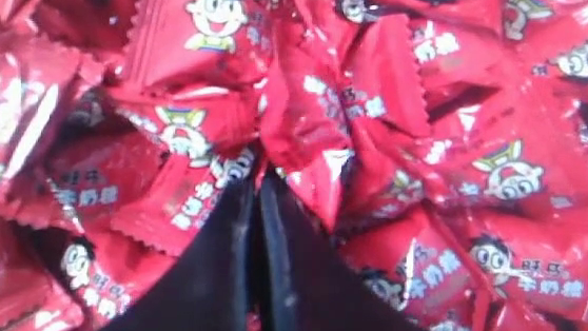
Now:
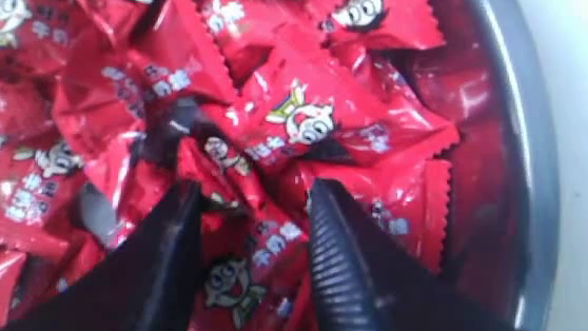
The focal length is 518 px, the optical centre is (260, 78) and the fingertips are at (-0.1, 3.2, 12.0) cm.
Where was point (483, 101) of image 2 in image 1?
out of view
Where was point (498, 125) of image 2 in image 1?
out of view
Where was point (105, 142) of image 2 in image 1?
[311, 163]
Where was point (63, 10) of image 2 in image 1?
[268, 17]
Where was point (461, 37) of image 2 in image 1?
out of view
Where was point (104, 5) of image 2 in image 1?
[325, 22]
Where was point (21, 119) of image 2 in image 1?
[232, 128]
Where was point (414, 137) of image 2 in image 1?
out of view
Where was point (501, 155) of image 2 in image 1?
out of view
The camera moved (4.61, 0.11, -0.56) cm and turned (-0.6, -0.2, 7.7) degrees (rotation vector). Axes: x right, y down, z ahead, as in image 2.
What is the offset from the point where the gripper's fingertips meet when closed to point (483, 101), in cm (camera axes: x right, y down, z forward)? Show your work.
Match in image 1: out of view, so can't triangulate
Depth: about 11.7 cm
Right of the camera = (x - centre x) * depth / focal length = (483 - 260) * 11.7 / 518 = 5.0 cm
Down from the camera = (y - centre y) * depth / focal length = (101 - 78) * 11.7 / 518 = 0.5 cm
From the fingertips = (right, down, depth) - fingertips = (5.0, 0.5, 11.7) - (-0.1, 3.2, 12.0) = (5.1, -2.7, -0.3) cm
Between the fingers? no
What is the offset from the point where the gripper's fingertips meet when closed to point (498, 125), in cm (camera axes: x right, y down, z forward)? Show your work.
Match in image 1: out of view, so can't triangulate
Depth: about 11.4 cm
Right of the camera = (x - centre x) * depth / focal length = (498 - 260) * 11.4 / 518 = 5.2 cm
Down from the camera = (y - centre y) * depth / focal length = (125 - 78) * 11.4 / 518 = 1.0 cm
From the fingertips = (right, down, depth) - fingertips = (5.2, 1.0, 11.4) - (-0.1, 3.2, 12.0) = (5.3, -2.2, -0.6) cm
Between the fingers? no
